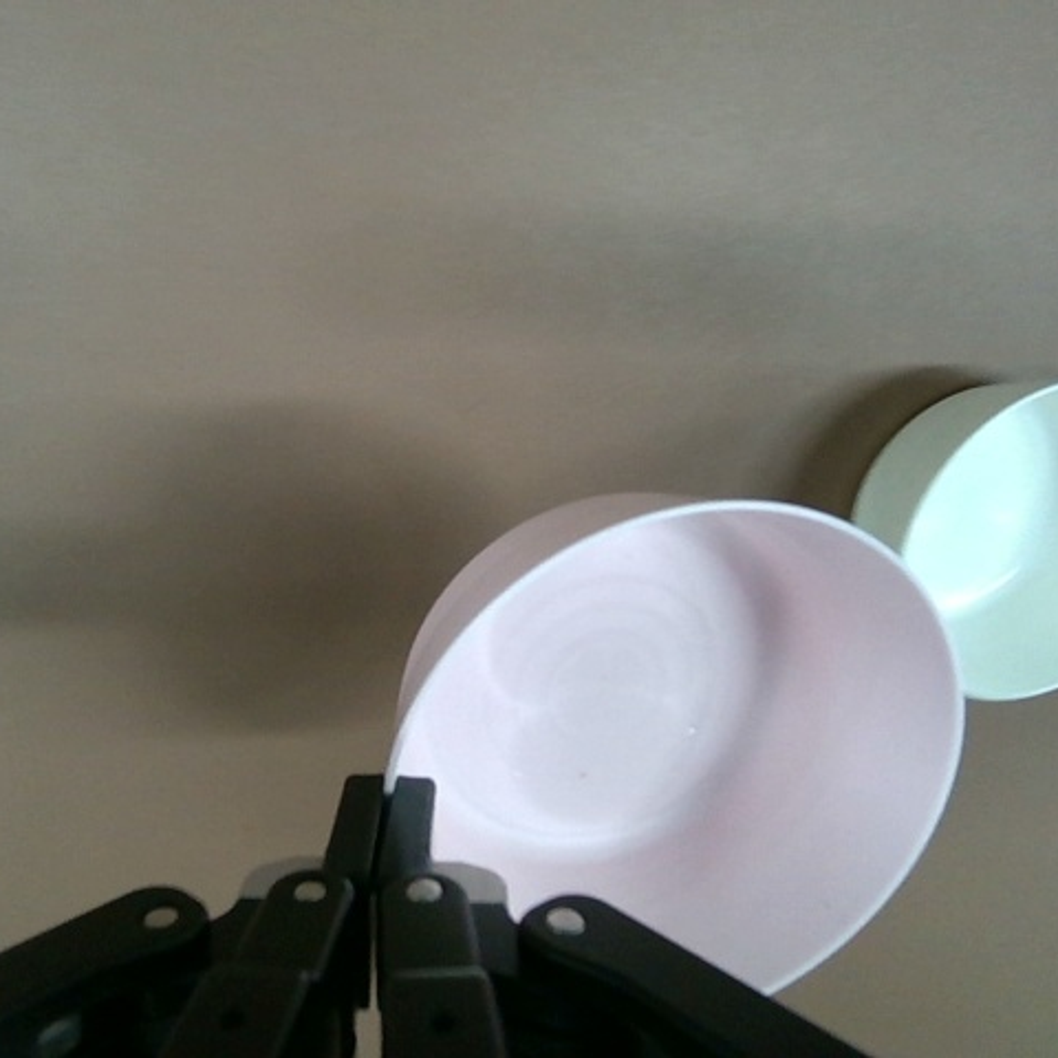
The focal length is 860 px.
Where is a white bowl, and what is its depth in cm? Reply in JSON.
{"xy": [1003, 494], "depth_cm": 31.2}
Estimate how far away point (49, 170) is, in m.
0.236
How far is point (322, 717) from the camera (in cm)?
30.7
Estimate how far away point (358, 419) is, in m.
0.273
